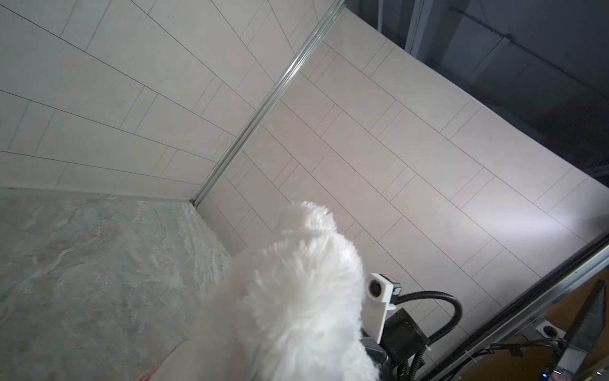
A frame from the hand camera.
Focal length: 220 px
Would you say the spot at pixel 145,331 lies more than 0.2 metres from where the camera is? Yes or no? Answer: Yes.
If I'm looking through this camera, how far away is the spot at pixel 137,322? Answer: Approx. 0.430 metres.
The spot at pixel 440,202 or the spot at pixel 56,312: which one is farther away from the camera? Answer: The spot at pixel 440,202.
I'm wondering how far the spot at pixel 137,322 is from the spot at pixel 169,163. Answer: Approx. 0.487 metres.
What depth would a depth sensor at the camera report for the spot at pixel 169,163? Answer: Approx. 0.748 metres.
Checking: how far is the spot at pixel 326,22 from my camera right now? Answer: Approx. 0.835 metres.
